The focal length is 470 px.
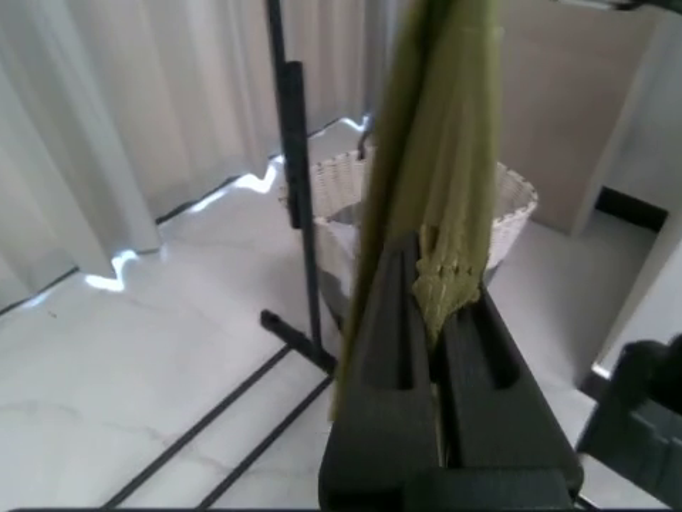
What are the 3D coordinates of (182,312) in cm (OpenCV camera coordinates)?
(-42.3, 15.2, 128.7)

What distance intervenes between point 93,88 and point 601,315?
1.43 meters

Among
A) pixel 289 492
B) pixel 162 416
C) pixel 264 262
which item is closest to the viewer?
pixel 289 492

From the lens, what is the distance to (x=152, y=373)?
45.35 inches

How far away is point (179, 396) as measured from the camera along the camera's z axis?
3.629 ft

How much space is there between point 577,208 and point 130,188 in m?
1.33

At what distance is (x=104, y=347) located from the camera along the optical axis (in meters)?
1.21

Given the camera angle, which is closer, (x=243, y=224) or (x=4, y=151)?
(x=4, y=151)

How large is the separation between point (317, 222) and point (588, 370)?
0.80m

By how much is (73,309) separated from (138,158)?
0.45m

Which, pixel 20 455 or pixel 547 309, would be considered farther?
pixel 547 309

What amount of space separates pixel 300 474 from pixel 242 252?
70.5 centimetres

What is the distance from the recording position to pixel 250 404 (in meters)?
1.08

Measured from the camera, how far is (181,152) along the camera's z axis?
1.47m

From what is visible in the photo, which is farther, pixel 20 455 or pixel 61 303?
pixel 61 303

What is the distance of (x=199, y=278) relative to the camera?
137.2 cm

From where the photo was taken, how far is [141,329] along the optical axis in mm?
1247

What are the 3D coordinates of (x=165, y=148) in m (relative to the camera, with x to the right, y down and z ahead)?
(-0.515, -0.319, 1.418)

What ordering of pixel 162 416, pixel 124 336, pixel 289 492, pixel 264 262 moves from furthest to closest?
pixel 264 262 > pixel 124 336 > pixel 162 416 > pixel 289 492

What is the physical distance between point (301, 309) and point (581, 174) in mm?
942

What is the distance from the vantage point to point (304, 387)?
1111 mm

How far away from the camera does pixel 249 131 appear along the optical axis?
1586 mm

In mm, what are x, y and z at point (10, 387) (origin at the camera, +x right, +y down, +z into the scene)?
(-763, 306, 1133)
